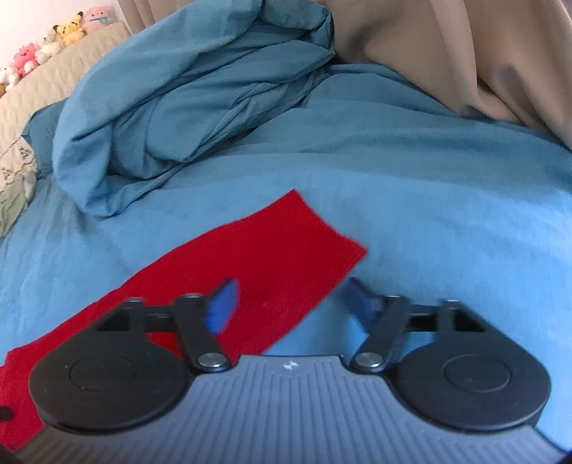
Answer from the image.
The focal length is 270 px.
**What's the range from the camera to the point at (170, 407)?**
4.2 cm

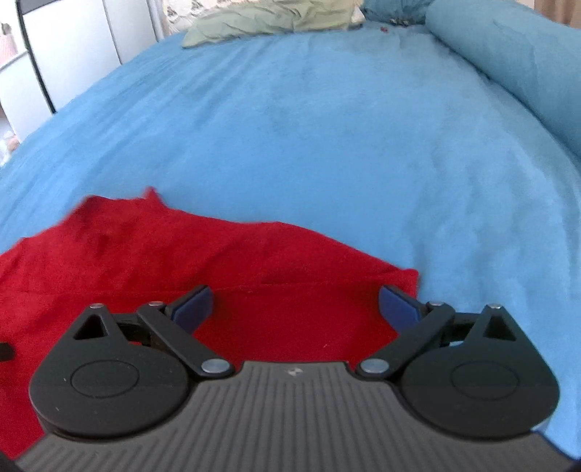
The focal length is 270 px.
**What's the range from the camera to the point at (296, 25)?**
64.4 cm

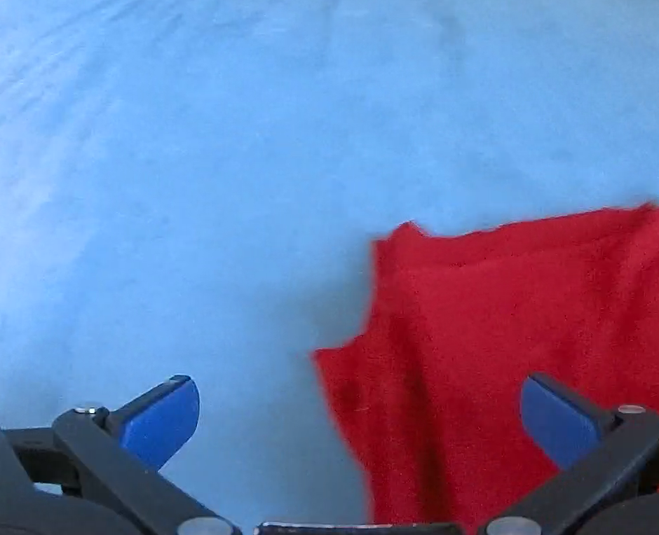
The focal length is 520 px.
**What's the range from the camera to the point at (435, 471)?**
17.0 cm

